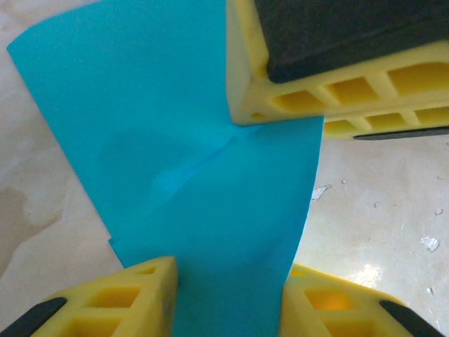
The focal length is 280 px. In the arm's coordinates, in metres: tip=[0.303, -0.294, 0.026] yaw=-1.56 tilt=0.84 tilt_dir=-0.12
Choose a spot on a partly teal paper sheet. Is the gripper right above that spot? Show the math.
Partly teal paper sheet: pixel (123, 76)
Where the gripper would land: (222, 271)
Error right in the picture: about -0.044 m
Error up in the picture: about 0.082 m
Picture right, in the arm's axes = (cos(yaw), sin(yaw)) = (cos(-1.56), sin(-1.56)) = (0.011, -1.000)
Picture up, in the arm's axes = (-sin(yaw), cos(yaw)) = (1.000, 0.011)
Move = error right * picture right + error up * picture up = -0.044 * (0.011, -1.000) + 0.082 * (1.000, 0.011) = (0.082, 0.045) m
New position = tip + move = (0.303, -0.294) + (0.082, 0.045) = (0.385, -0.249) m
Length of the move = sqrt(0.082^2 + 0.045^2) = 0.094 m
Lined up (within 0.02 m)? 0.094 >= 0.02, so no
